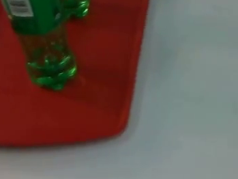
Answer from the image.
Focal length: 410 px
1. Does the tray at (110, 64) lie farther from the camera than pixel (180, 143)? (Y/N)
Y
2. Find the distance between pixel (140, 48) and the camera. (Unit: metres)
0.570 m
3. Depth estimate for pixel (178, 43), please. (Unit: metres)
0.578 m
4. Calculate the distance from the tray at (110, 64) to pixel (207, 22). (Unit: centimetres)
15.9 cm
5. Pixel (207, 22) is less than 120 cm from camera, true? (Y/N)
Y
